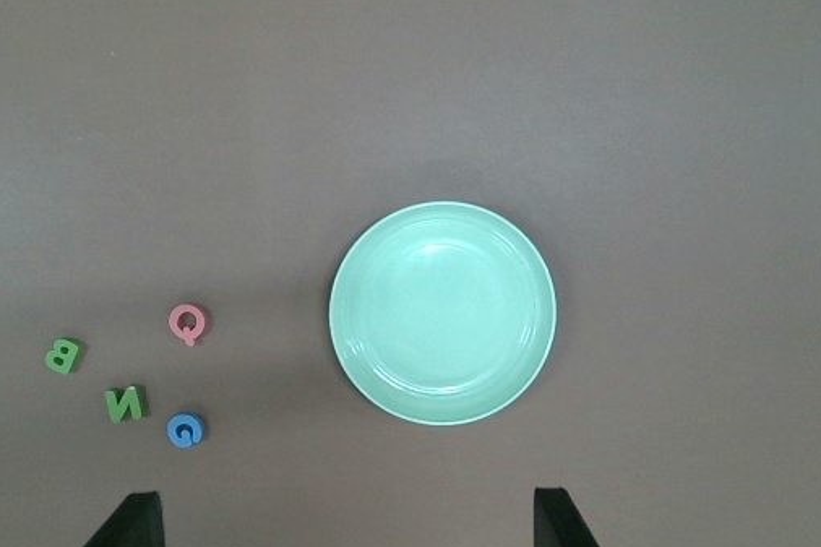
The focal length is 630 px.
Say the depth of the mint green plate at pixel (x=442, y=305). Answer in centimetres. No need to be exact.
Approx. 57 centimetres.
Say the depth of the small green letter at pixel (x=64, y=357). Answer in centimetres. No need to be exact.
Approx. 57 centimetres.
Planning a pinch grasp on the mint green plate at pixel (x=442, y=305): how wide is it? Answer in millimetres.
Approx. 198 millimetres.
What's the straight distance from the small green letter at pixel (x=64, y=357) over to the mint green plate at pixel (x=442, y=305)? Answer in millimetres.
Approx. 350 millimetres.
